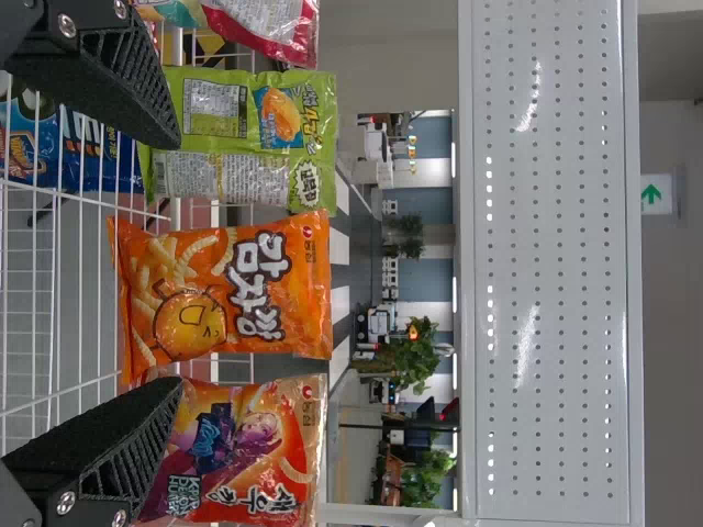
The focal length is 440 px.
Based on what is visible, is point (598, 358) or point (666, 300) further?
point (666, 300)

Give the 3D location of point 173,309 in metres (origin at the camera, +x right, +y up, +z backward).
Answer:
(-0.179, -0.047, -0.421)

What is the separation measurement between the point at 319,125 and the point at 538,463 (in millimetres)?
449

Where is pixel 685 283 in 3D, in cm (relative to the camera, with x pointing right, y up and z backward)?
(166.6, -11.6, -216.8)

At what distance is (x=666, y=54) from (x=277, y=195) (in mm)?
1970

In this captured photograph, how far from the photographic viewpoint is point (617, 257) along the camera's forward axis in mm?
465

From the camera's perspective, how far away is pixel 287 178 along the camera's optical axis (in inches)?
18.97

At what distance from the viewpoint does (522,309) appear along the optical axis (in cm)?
47.3

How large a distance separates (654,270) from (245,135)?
2.507m

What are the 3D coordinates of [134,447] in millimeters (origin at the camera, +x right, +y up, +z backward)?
(-62, -52, -119)

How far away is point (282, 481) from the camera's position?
43.9cm

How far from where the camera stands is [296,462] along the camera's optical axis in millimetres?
449

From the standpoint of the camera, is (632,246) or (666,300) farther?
(666,300)

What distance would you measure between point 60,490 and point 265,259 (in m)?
0.361

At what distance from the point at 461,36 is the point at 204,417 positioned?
498mm

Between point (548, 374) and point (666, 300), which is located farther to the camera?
point (666, 300)

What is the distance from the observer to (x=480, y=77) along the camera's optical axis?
485mm

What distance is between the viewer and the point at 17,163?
1.417 feet

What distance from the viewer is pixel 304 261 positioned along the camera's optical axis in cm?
46.7

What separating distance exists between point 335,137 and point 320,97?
4.9 cm

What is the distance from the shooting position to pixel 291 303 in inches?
17.98
